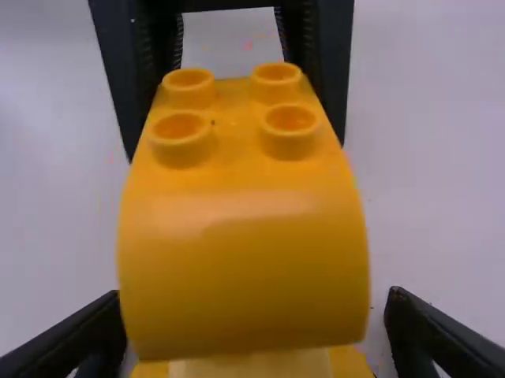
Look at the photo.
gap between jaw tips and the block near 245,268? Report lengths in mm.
59mm
